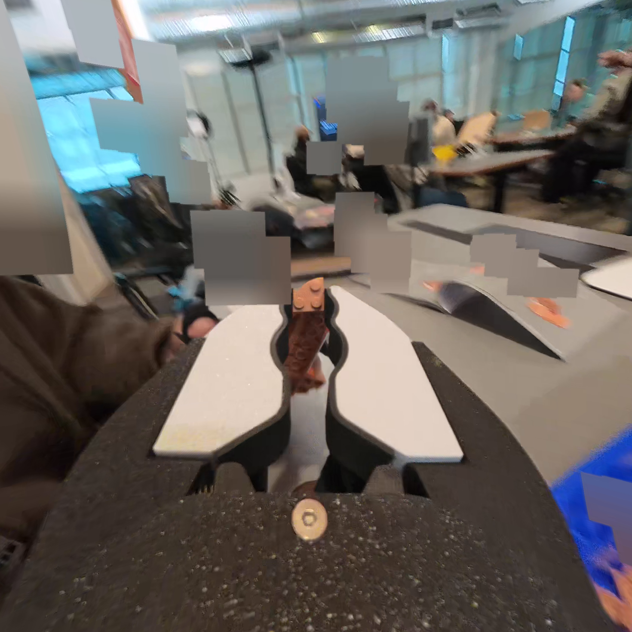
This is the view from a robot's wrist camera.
depth of point <60, 398>
I need it in centimetres. Reply in plain English.
Its depth is about 30.0 centimeters.
depth of point <487, 326>
I need it in centimetres. Reply in plain English.
Its depth is about 36.0 centimeters.
depth of point <480, 403>
I need it in centimetres. Reply in plain English.
Its depth is about 7.7 centimeters.
depth of point <564, 322>
I need it in centimetres. Reply in plain English.
Its depth is about 32.2 centimeters.
depth of point <555, 457>
I need it in centimetres. Reply in plain English.
Its depth is about 21.9 centimeters.
depth of point <515, 444>
I need it in centimetres. Reply in plain English.
Its depth is about 6.8 centimeters.
Depth estimate for point <630, 206>, please. I need it in centimetres. Reply in plain English.
Roughly 206.0 centimeters.
